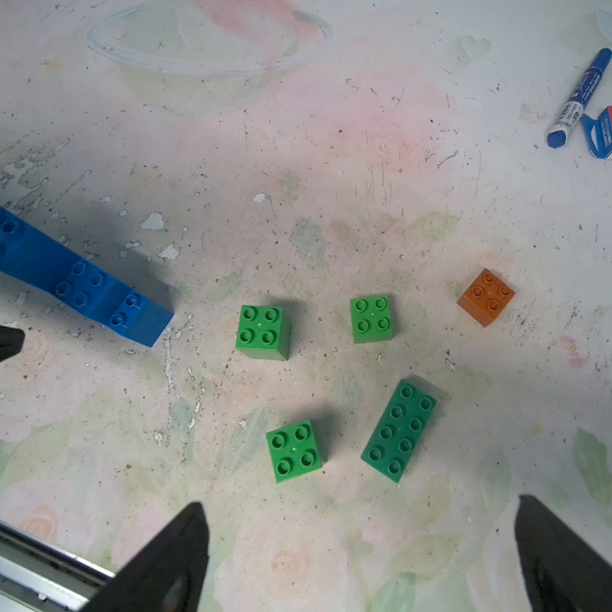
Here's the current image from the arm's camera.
Between the orange brick seen at (x=486, y=298) and the square green brick seen at (x=292, y=442), the end-of-arm tool is nearest to the square green brick.
In the wrist camera view, aligning the jaws with the blue marker pen seen at (x=591, y=77) takes a move of 9.2 inches right and 5.2 inches up.
The approach depth from the fingertips to the blue marker pen seen at (x=591, y=77) is about 13.5 inches.
